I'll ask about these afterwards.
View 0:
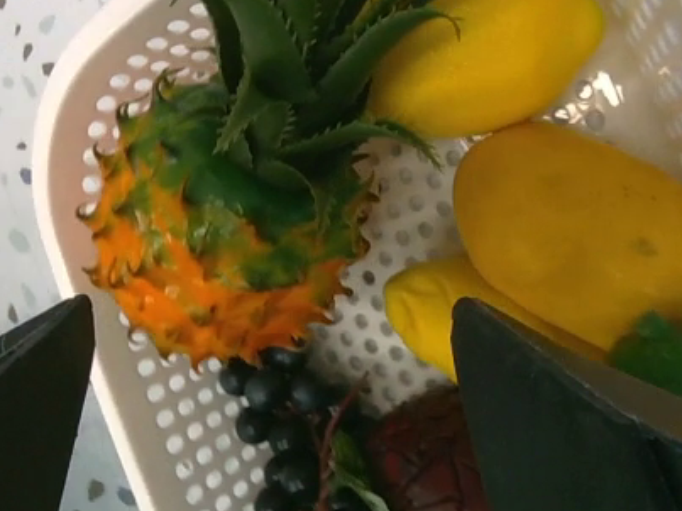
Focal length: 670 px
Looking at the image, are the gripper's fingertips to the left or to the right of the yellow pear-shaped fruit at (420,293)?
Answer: Left.
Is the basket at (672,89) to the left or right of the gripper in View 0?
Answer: Right.
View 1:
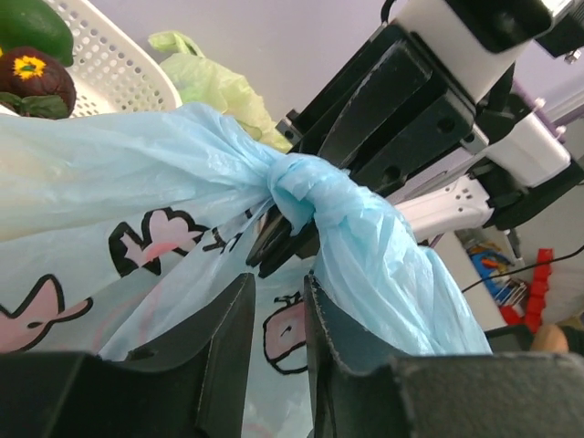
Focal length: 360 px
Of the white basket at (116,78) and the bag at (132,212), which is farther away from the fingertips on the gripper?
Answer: The white basket.
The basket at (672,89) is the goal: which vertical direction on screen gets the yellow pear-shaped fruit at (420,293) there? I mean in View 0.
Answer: Up.
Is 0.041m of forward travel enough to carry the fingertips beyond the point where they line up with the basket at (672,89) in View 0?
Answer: Nope.
